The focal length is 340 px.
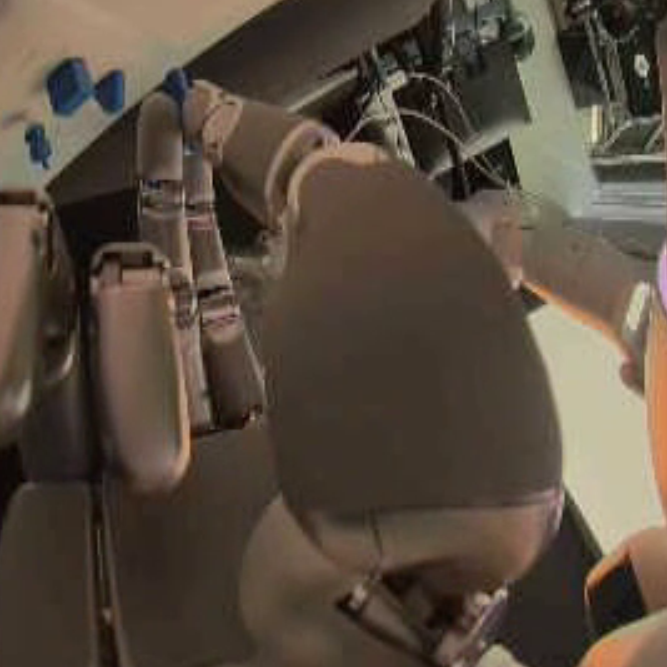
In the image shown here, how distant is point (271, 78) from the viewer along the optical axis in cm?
36.6

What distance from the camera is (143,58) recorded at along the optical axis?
153 mm

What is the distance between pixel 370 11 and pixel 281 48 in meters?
0.131

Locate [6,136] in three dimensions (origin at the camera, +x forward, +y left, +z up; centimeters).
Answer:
(11.9, 19.4, 8.3)

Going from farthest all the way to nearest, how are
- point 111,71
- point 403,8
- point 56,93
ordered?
point 403,8
point 111,71
point 56,93

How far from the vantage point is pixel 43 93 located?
0.112 meters

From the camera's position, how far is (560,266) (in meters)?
0.413

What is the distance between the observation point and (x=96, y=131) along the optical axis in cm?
20.5

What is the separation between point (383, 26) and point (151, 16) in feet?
1.389

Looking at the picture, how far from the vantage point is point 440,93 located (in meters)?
0.628

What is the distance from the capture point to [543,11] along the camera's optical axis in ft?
6.453

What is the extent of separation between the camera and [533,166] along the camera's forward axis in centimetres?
257.4

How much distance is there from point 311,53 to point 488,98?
1.303 metres

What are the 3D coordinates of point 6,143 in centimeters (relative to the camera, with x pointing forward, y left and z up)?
(12.5, 20.0, 8.2)

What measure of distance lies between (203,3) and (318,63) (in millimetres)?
336

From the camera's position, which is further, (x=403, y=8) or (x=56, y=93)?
(x=403, y=8)

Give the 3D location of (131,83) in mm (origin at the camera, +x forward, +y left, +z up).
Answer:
(171, 137, 133)

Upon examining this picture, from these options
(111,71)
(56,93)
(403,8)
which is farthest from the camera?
(403,8)

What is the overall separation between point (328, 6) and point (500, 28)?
143.4cm

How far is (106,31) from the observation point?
0.352 ft

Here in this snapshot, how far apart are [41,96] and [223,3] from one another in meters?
0.119

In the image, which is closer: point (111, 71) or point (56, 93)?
point (56, 93)
